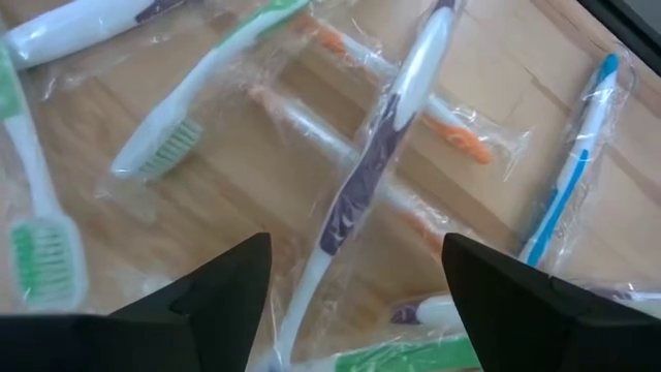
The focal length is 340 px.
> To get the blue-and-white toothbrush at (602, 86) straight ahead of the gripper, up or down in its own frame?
The gripper should go up.
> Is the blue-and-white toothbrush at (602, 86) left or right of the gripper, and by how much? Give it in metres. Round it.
Something like 0.13 metres to the right.
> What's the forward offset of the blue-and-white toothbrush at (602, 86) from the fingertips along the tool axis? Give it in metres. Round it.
Estimated 0.08 metres.
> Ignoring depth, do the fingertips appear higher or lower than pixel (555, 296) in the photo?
In the photo, the fingertips appear higher than pixel (555, 296).
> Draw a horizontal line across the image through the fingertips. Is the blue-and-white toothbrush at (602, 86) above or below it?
The blue-and-white toothbrush at (602, 86) appears above the fingertips in the image.
